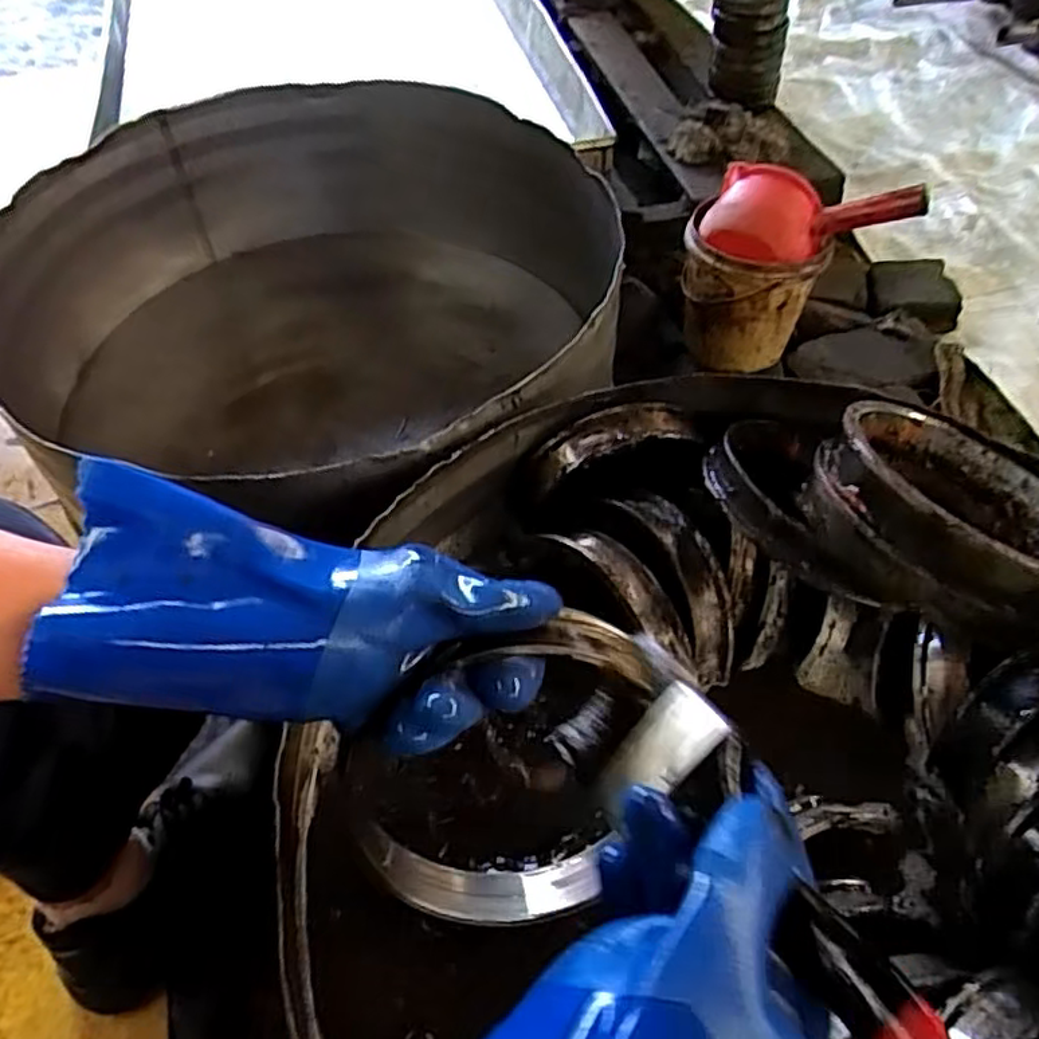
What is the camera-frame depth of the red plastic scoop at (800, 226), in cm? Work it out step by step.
Opposite edges: (720, 185), (927, 213)
Real span across the view ≈ 24.5 cm
Apparent span = √((927 - 720)² + (213 - 185)²) = 209 px
Focal length ≈ 810 px
Depth = focal length × real span / apparent span = 810 × 24.5 / 209 = 95.0 cm
